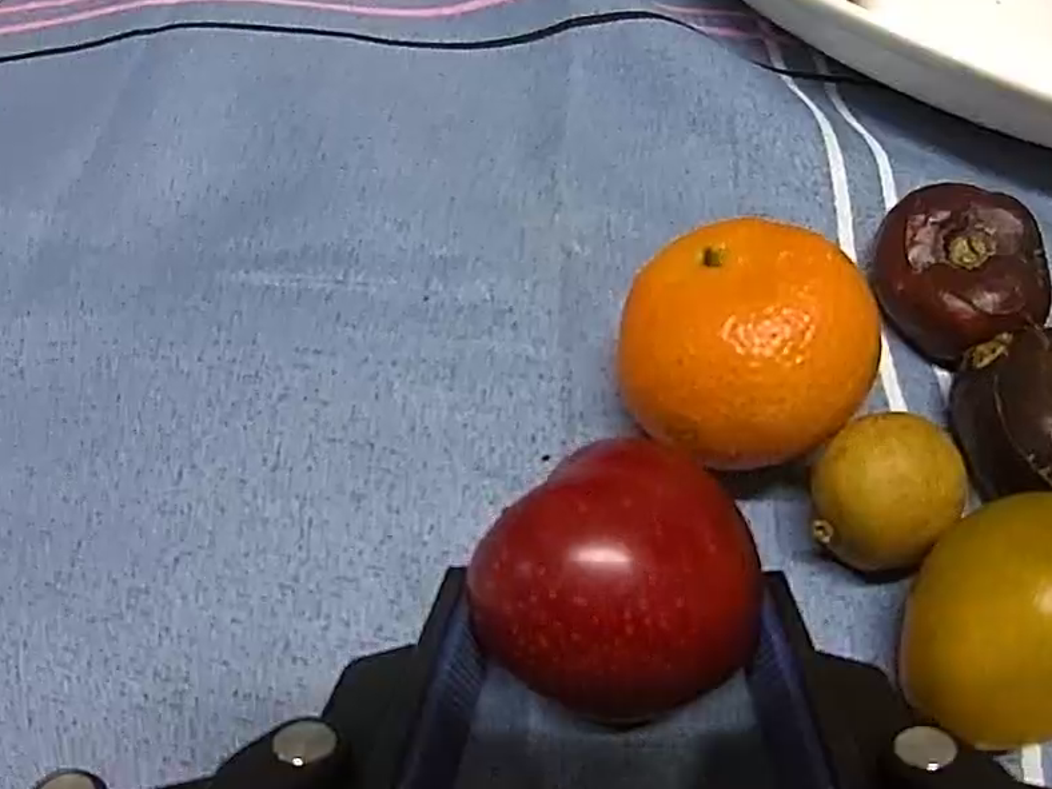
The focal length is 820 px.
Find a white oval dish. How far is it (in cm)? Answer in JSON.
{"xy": [963, 14], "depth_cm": 25.4}
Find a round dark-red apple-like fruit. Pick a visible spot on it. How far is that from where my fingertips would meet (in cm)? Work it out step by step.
Where the fingertips would meet: pixel (608, 596), depth ≈ 13.1 cm
Round dark-red apple-like fruit: pixel (614, 586), depth ≈ 9.6 cm
Forward = object depth − fingertip depth = 9.6 − 13.1 = -3.5 cm
Right of the fingertips ≈ 0.1 cm
Down from the fingertips ≈ -1.0 cm
Distance = √(forward² + right² + down²) = √((-3.5)² + 0.1² + (-1.0)²) = 3.6 cm
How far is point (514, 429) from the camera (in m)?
0.147
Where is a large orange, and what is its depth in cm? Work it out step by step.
Pixel: (748, 327)
Edges: (618, 343), (880, 343)
Size in the image = 880 − 618 = 262 px
Physical size ≈ 4.2 cm
Distance from the camera = focal length × physical size ÷ size in the image = 820 × 4.2 ÷ 262 = 13.1 cm
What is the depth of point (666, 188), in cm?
18.8
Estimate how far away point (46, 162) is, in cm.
18.4
